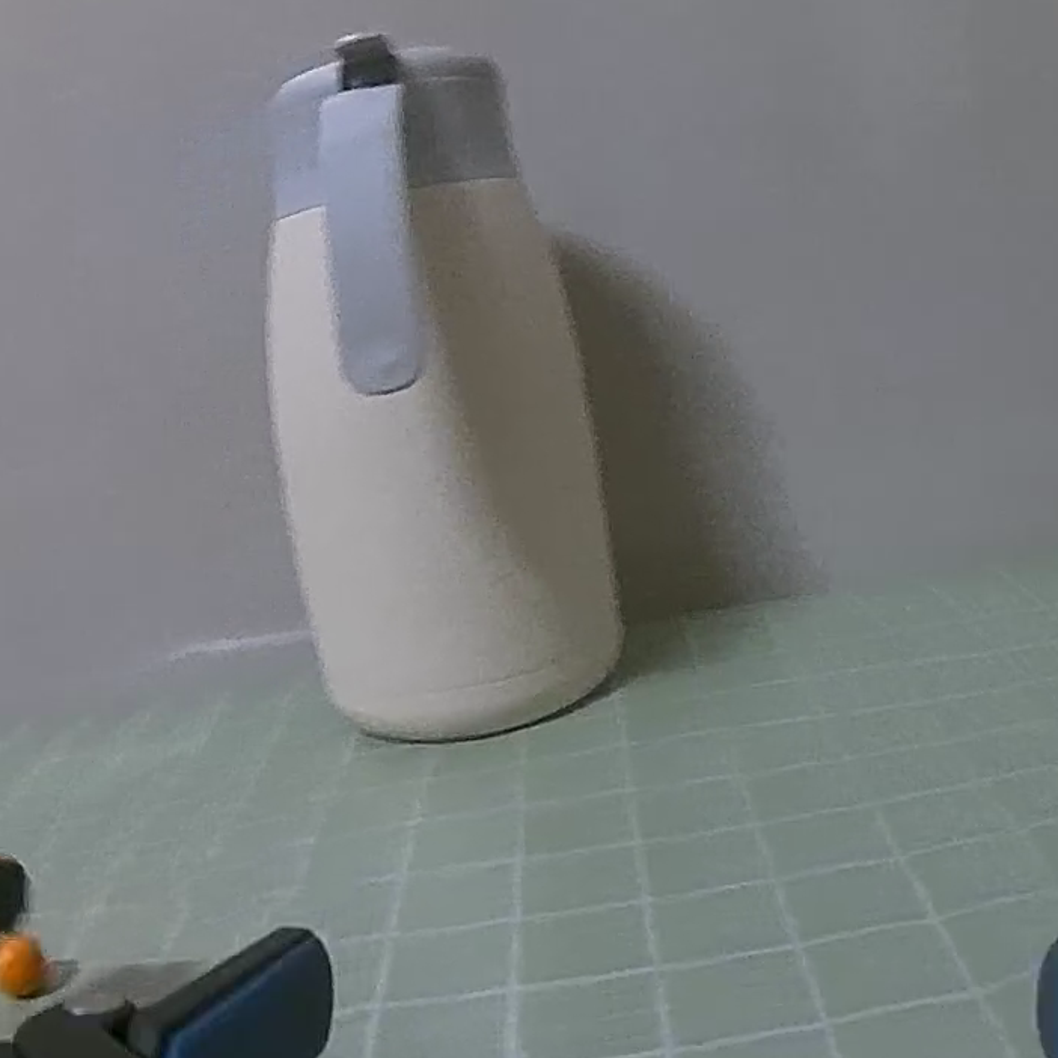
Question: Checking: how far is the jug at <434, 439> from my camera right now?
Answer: The depth is 39.1 cm.

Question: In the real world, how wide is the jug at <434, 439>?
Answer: roughly 12.2 cm

